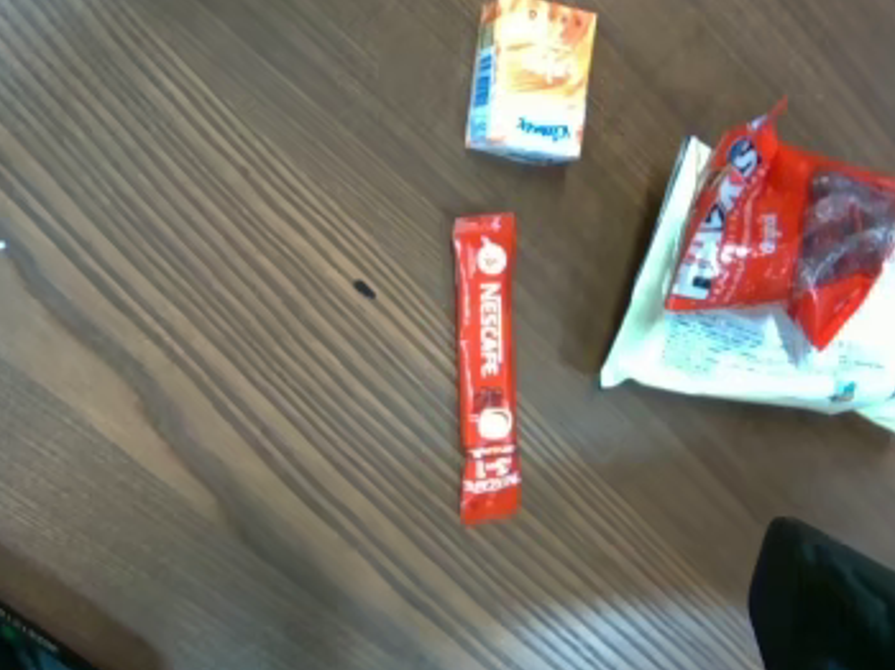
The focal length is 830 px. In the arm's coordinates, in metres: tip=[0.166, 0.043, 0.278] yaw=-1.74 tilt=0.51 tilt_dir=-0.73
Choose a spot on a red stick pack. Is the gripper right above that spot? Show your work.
Red stick pack: pixel (482, 233)
Going straight down, the gripper lands at: (152, 324)
Error right in the image ≈ 0.159 m
Error up in the image ≈ 0.042 m
Image right, in the arm's axes = (cos(yaw), sin(yaw)) = (cos(-1.74), sin(-1.74)) = (-0.168, -0.986)
Image up, in the arm's axes = (-sin(yaw), cos(yaw)) = (0.986, -0.168)
Move = error right × image right + error up × image up = 0.159 × (-0.168, -0.986) + 0.042 × (0.986, -0.168) = (0.015, -0.164) m
Goal = tip + move = (0.166, 0.043) + (0.015, -0.164) = (0.181, -0.121) m
Length of the move = √(0.015² + (-0.164)²) = 0.165 m
Lined up (within 0.02 m)? 0.165 ≥ 0.02, so no
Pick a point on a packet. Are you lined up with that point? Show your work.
Packet: pixel (801, 216)
Going straight down, the gripper lands at: (152, 324)
Error right in the image ≈ 0.299 m
Error up in the image ≈ 0.052 m
Image right, in the arm's axes = (cos(yaw), sin(yaw)) = (cos(-1.74), sin(-1.74)) = (-0.168, -0.986)
Image up, in the arm's axes = (-sin(yaw), cos(yaw)) = (0.986, -0.168)
Move = error right × image right + error up × image up = 0.299 × (-0.168, -0.986) + 0.052 × (0.986, -0.168) = (0.001, -0.304) m
Goal = tip + move = (0.166, 0.043) + (0.001, -0.304) = (0.167, -0.261) m
Length of the move = √(0.001² + (-0.304)²) = 0.304 m
Lined up (within 0.02 m)? 0.304 ≥ 0.02, so no
